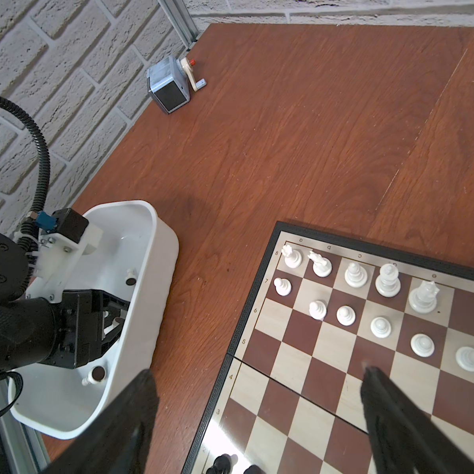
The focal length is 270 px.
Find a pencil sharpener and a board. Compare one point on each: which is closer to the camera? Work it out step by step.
Pencil sharpener: pixel (169, 74), depth ≈ 47.6 cm
Board: pixel (283, 417), depth ≈ 23.4 cm
Compare the depths: 23.4 < 47.6
Closer: board
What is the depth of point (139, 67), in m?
0.616
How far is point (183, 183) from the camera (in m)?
0.432
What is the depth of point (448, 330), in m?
0.213
